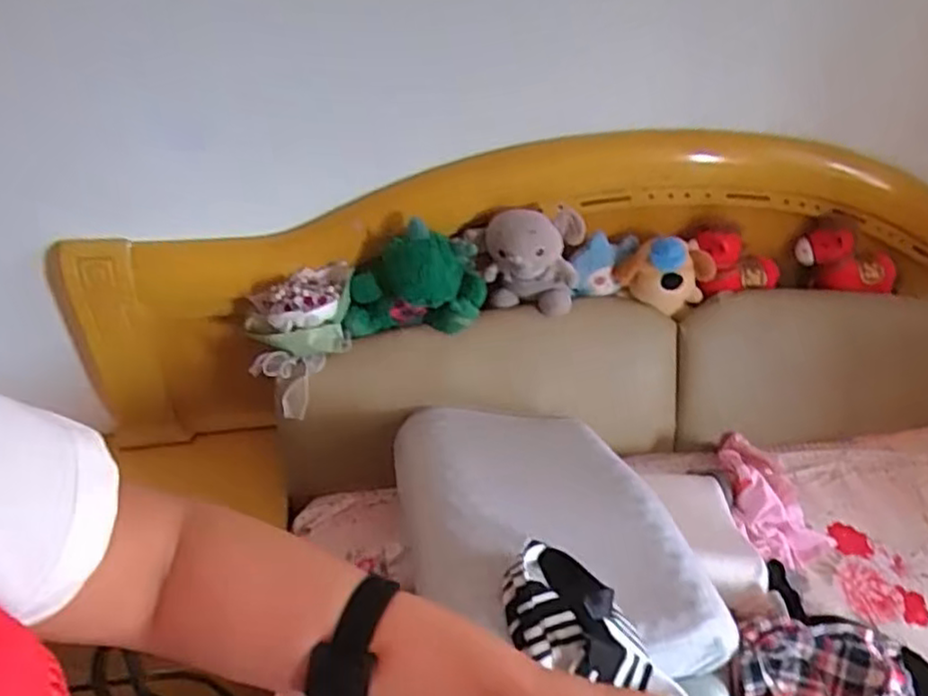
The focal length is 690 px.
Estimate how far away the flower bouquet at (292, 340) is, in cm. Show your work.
Endpoints: (301, 269), (300, 420)
True size ≈ 25.5 cm
Apparent size = √((301 − 300)² + (420 − 269)²) = 151 px
Distance = focal length × true size ÷ apparent size = 690 × 25.5 ÷ 151 = 116.5 cm
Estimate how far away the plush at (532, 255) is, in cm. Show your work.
Endpoints: (463, 234), (585, 233)
True size ≈ 22.0 cm
Apparent size = √((585 − 463)² + (234 − 233)²) = 122 px
Distance = focal length × true size ÷ apparent size = 690 × 22.0 ÷ 122 = 124.4 cm
